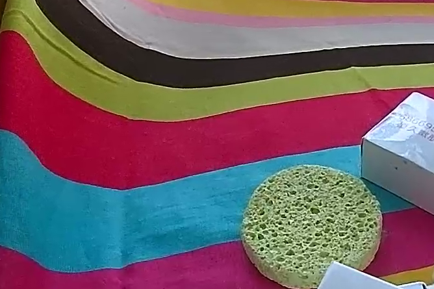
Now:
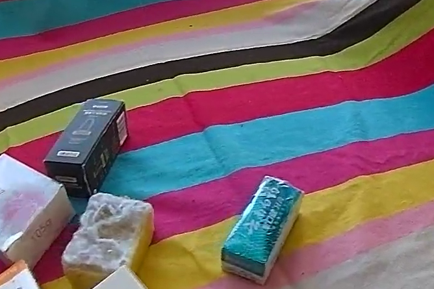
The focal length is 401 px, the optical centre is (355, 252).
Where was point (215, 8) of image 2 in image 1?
out of view
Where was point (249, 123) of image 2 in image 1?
out of view
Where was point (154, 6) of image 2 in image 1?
out of view
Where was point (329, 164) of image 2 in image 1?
out of view
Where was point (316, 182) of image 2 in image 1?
out of view
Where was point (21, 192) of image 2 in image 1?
out of view
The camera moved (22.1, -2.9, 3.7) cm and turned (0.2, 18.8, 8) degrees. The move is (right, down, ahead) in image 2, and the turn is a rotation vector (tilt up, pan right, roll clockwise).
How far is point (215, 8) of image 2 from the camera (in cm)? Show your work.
In image 1: out of view, so can't triangulate
Depth ≈ 48.3 cm
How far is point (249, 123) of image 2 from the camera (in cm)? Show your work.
In image 1: out of view, so can't triangulate
Depth ≈ 35.0 cm
